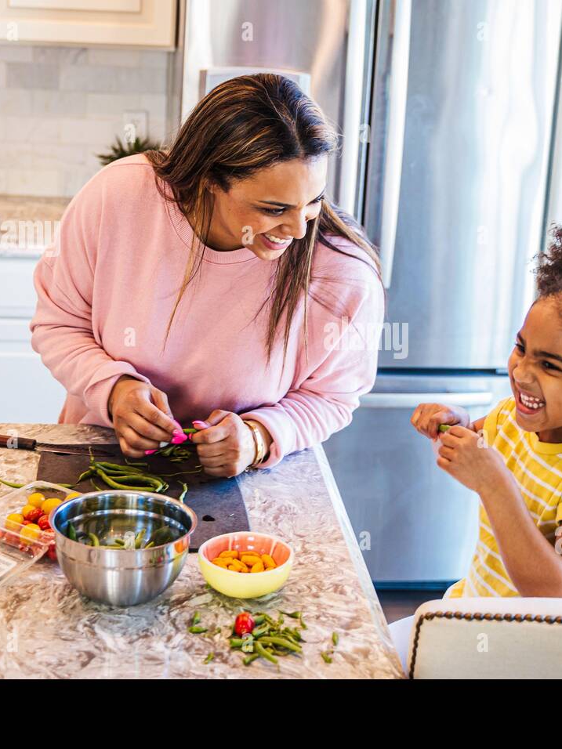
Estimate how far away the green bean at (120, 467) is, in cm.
159.2
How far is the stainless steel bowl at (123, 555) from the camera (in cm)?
122.2
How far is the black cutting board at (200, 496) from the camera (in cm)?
156.6
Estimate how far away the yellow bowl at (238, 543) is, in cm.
128.1
